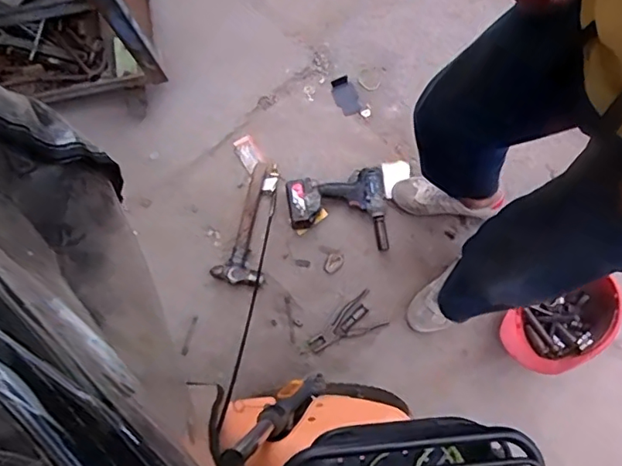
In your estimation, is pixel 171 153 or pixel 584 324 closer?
pixel 584 324

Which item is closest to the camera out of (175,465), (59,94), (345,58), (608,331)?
(175,465)

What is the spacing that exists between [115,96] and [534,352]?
1069mm

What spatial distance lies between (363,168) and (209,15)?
1.762 ft

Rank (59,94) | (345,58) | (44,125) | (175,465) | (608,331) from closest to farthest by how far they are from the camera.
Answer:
(175,465)
(44,125)
(608,331)
(59,94)
(345,58)

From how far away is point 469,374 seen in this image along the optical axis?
122.7cm

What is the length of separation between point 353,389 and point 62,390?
90.3 cm

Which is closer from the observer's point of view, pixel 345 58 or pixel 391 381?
pixel 391 381

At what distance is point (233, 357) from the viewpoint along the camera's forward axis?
1224 mm

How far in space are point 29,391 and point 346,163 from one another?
1.161 m

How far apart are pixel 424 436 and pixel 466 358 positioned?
673 millimetres

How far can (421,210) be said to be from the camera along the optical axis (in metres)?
1.276

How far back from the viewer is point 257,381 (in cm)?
117.9

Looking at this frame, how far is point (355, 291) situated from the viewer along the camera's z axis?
1250mm

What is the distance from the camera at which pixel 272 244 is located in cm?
126.2

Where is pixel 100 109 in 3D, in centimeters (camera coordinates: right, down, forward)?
(-45.2, -27.0, 121.2)

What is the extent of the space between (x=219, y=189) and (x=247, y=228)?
4.85 inches

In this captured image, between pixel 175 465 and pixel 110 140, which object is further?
pixel 110 140

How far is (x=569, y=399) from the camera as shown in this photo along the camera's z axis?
47.96 inches

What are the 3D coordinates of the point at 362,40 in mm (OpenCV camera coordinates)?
(136, -496, 1374)

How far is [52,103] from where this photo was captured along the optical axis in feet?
3.864

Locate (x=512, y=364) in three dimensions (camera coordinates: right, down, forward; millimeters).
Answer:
(474, 308, 1228)

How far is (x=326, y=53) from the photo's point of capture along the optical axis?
53.96 inches
